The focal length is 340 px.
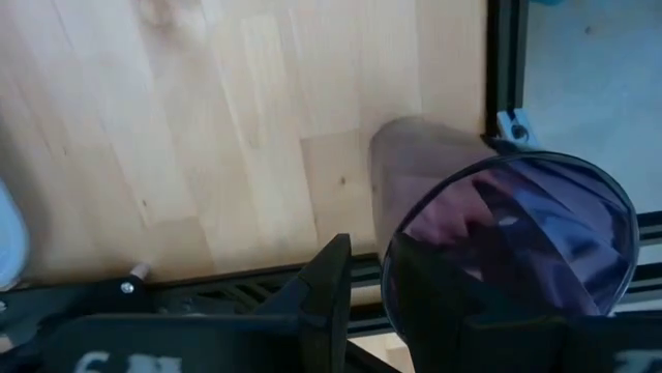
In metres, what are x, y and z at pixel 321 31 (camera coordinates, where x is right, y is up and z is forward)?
(-0.009, 0.110, 0.233)

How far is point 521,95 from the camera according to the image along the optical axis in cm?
25.3

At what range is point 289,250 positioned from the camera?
30.0cm

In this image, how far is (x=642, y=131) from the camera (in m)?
0.27

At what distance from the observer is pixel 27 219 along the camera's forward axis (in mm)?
280

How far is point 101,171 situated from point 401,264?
275 mm

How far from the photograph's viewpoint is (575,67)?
247 mm

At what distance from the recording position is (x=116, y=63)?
237 mm

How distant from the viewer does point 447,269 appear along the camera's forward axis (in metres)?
0.08

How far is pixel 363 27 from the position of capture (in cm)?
23.3

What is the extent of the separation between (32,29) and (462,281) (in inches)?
12.16

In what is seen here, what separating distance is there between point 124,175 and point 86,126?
0.04 meters

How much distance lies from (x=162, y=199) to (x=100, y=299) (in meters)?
0.10

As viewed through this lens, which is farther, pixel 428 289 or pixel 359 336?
pixel 359 336

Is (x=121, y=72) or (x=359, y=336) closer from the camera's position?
(x=121, y=72)

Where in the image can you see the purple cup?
(507, 242)

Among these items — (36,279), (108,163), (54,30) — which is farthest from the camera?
(36,279)

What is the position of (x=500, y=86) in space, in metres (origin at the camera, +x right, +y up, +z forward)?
(0.125, 0.077, 0.250)
